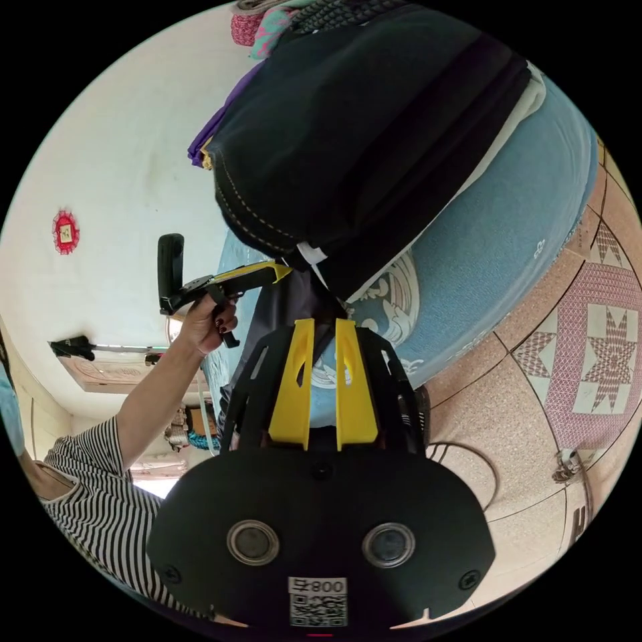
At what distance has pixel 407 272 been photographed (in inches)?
8.38

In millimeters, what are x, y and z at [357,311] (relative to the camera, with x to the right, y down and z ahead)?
(48, -21, 267)

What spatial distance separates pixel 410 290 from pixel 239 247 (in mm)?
837

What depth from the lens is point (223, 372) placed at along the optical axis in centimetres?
101.0

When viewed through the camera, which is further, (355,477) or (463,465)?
(463,465)

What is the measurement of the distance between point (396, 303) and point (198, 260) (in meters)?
1.344

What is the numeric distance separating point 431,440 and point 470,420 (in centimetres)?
26.1

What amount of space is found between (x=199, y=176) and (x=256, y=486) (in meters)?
1.188

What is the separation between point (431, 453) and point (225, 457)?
1.197 m

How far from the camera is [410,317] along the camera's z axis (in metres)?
0.223

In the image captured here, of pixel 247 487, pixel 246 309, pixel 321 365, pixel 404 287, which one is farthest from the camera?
pixel 246 309

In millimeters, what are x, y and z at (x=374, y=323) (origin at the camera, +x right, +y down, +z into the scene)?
(69, -5, 251)

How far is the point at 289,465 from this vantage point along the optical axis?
1.79 inches

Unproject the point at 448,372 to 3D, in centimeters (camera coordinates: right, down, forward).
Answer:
(60.1, 22.2, 77.7)

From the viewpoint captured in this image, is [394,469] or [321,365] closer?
[394,469]

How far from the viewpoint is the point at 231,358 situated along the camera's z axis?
2.751ft

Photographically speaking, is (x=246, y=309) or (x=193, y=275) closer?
(x=246, y=309)

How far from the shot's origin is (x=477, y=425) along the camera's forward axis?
0.624m

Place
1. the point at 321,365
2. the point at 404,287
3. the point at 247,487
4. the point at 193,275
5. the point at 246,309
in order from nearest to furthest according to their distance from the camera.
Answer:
the point at 247,487 < the point at 404,287 < the point at 321,365 < the point at 246,309 < the point at 193,275

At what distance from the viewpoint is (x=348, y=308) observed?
276 mm

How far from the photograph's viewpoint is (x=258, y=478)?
41 millimetres

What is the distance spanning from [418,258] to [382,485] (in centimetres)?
22.9

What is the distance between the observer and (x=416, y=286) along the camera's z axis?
8.27 inches
